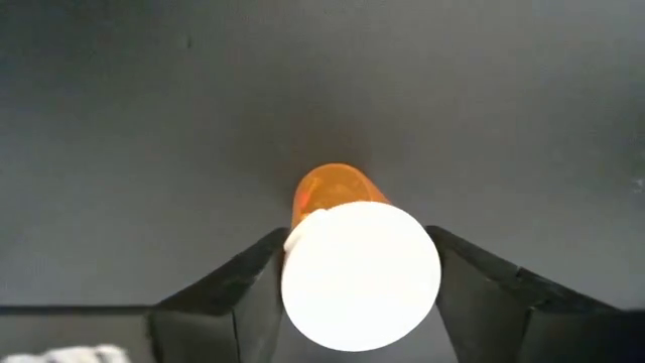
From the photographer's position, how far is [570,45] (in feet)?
0.454

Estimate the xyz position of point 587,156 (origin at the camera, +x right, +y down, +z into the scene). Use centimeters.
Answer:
(12.5, -1.2, 15.2)

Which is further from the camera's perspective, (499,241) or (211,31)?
(499,241)

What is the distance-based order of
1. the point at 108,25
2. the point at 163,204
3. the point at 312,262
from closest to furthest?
1. the point at 312,262
2. the point at 108,25
3. the point at 163,204

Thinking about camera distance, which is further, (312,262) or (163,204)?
(163,204)

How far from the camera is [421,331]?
173mm

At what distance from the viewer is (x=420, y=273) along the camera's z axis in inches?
3.38

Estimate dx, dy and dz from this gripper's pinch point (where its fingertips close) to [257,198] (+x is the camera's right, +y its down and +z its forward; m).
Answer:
(-0.041, -0.012, 0.038)

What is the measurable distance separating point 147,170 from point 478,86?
148mm

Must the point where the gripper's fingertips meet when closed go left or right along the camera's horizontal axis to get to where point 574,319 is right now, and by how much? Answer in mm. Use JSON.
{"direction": "right", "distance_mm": 27}

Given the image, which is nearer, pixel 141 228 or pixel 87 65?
pixel 87 65

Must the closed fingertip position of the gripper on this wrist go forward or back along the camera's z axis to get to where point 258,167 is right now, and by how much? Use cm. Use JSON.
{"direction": "forward", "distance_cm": 3.4}

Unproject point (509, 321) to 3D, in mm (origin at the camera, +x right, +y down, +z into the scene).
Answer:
(36, 27, 63)

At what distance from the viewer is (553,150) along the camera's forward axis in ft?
0.494

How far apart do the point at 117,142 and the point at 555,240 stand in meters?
0.212

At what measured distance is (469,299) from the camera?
7.7 centimetres

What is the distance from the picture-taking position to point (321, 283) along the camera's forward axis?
85mm

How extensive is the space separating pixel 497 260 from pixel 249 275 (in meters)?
0.059

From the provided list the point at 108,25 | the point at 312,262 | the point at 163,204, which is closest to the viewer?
the point at 312,262

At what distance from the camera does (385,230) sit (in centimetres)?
8.4

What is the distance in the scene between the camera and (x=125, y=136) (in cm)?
13.5

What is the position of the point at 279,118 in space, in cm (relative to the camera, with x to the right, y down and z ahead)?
(-1.9, -2.7, 13.8)

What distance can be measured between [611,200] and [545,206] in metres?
0.034

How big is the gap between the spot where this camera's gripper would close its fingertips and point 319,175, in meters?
0.035

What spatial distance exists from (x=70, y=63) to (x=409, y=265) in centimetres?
14.5

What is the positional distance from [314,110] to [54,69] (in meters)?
0.103

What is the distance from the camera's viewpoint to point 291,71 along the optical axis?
13.3 centimetres
